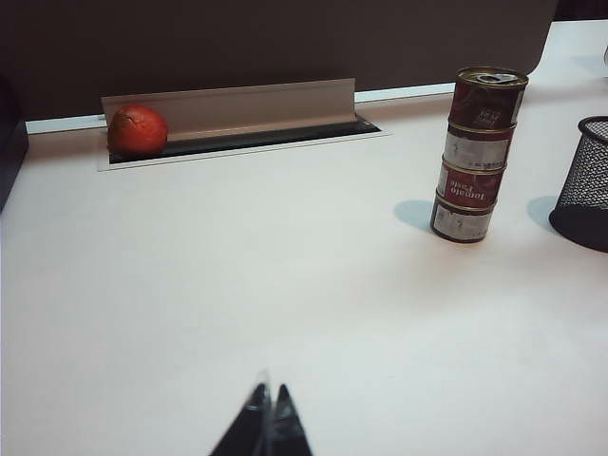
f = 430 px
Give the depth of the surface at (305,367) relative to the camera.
~0.272 meters

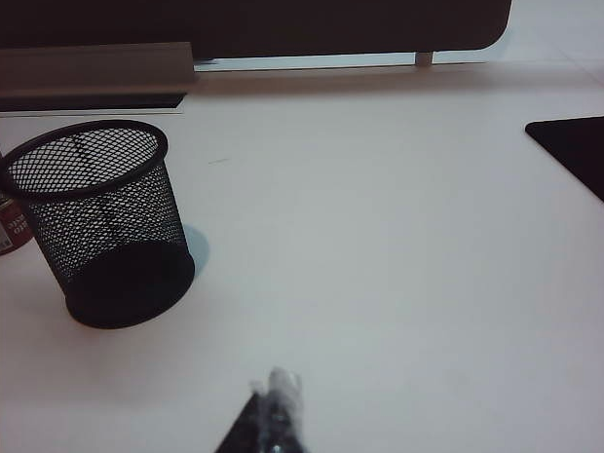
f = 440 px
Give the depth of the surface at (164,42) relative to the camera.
~0.631 meters

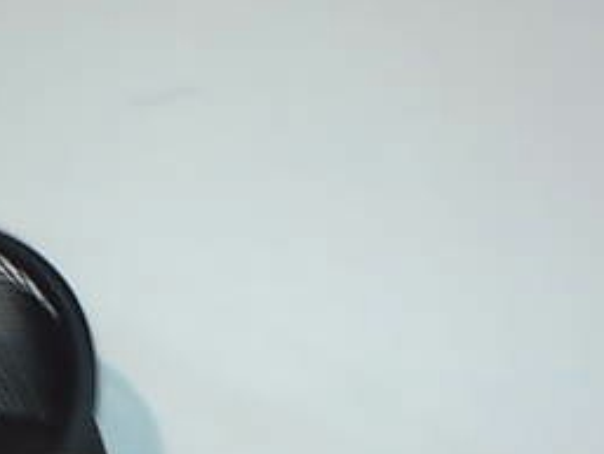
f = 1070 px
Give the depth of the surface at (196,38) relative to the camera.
~0.395 meters

